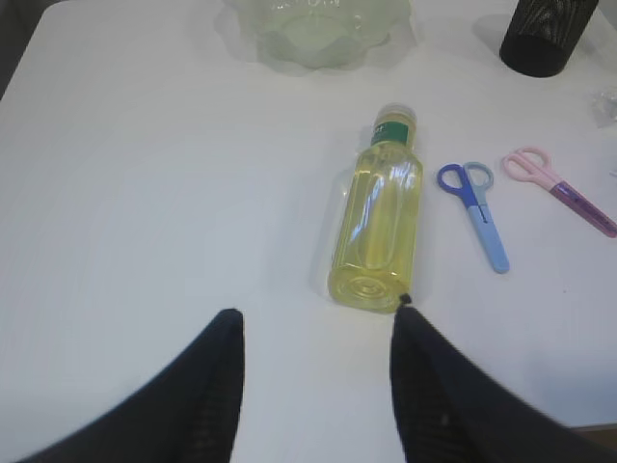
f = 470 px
> If a person has spotted the bottle at [369, 277], is looking rightward in the picture the right advice for finding the blue scissors?
yes
> Reading the photo as a north-up map, which of the blue scissors or the bottle at [369, 277] would you reach first when walking in from its southern edge?
the bottle
> Suppose two grippers wait at opposite side edges of the image. Which one, right or left, has the longer reach to the pen holder at [545, 31]?
left
> If the image is cropped to the columns between its right edge and the bottle at [369, 277]'s center, is the blue scissors's center inside the crop?
yes
